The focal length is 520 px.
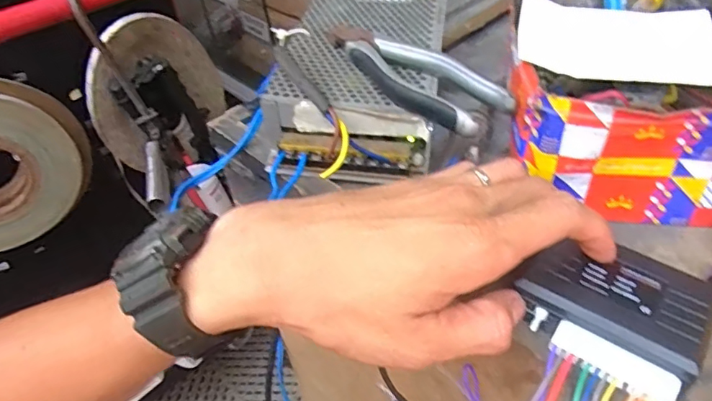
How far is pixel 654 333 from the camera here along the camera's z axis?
0.730 feet

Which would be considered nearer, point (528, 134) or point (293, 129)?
point (528, 134)

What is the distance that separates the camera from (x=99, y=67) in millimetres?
546

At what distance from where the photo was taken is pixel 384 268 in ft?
0.713

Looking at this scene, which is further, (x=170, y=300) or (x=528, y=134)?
(x=528, y=134)

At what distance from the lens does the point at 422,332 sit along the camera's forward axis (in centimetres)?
21.3

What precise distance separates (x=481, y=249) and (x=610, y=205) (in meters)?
0.134

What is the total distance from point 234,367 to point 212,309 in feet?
2.774

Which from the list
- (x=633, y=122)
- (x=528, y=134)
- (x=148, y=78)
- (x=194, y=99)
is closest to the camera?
(x=633, y=122)

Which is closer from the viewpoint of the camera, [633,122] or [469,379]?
[633,122]

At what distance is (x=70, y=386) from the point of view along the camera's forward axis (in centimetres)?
25.4

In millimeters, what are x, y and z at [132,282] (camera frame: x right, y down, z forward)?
(-97, 36, 232)

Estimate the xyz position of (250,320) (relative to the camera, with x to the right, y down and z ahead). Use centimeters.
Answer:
(-4.5, 5.1, 22.5)

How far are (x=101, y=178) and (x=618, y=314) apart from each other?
0.608m

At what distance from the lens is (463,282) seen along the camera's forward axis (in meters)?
0.215

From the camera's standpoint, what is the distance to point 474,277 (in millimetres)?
217

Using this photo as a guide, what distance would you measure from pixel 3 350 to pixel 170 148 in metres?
0.320

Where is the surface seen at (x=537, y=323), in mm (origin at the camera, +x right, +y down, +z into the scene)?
(88, 60, 246)

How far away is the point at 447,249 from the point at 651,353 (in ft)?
0.338

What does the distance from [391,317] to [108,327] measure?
132mm

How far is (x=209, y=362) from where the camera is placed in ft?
3.307

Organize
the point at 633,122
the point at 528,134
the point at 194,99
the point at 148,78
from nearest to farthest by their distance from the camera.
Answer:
the point at 633,122 < the point at 528,134 < the point at 148,78 < the point at 194,99

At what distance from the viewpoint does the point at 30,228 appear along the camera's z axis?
0.557 meters
